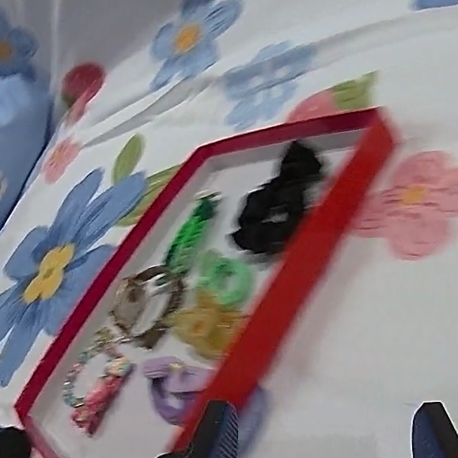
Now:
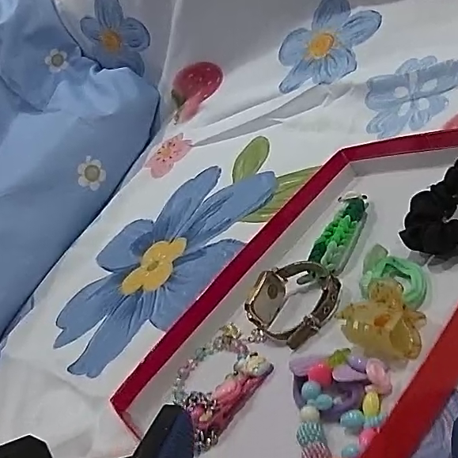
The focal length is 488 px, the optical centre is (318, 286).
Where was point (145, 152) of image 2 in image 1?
[41, 157]
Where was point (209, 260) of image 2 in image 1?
[89, 266]
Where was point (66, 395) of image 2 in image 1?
out of view
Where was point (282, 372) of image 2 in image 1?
[140, 371]
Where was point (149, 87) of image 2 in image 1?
[41, 92]
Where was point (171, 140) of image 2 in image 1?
[62, 143]
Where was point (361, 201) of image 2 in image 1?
[212, 199]
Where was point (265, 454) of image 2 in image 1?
[126, 446]
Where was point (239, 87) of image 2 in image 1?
[119, 85]
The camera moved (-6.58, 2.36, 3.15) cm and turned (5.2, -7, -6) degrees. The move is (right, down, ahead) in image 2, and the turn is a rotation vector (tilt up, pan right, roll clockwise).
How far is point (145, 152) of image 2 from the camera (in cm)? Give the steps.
In image 1: (41, 157)
Lens distortion: too large to triangulate
Depth by eye ≈ 72.1 cm
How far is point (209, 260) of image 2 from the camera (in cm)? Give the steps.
In image 1: (89, 266)
Lens distortion: too large to triangulate
Depth by eye ≈ 41.4 cm
